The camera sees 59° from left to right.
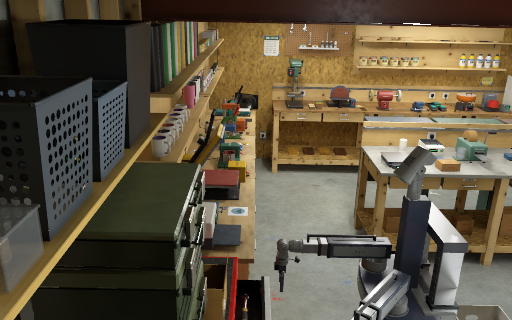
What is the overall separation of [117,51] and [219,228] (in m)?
1.633

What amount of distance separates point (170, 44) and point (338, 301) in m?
2.301

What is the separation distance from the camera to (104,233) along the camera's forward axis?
0.980 meters

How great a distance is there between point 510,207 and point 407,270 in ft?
8.438

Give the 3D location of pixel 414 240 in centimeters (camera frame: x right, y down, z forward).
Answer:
(74.2, 37.7, 210.7)

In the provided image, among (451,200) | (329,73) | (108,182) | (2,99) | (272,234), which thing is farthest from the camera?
(329,73)

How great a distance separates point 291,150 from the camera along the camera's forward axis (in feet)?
20.374

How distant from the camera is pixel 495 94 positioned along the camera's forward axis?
601.7cm

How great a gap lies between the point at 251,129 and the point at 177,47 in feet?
7.491

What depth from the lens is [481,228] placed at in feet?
13.854

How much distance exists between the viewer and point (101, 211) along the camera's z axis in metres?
1.075

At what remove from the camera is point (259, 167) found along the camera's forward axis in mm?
6287

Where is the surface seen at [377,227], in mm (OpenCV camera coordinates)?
(1050, 583, 3886)

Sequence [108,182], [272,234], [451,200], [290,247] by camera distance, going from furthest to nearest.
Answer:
1. [451,200]
2. [272,234]
3. [290,247]
4. [108,182]

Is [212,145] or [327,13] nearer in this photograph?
[327,13]

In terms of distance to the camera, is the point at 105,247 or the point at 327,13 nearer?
the point at 105,247

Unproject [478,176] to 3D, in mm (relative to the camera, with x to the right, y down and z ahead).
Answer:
(1828, 136, 3697)

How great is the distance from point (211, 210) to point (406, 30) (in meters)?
4.632

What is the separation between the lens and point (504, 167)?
12.707 feet

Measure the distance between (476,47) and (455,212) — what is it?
278.9 cm

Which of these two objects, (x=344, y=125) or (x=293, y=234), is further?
(x=344, y=125)

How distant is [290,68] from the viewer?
18.876 feet

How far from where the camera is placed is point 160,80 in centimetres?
219.8
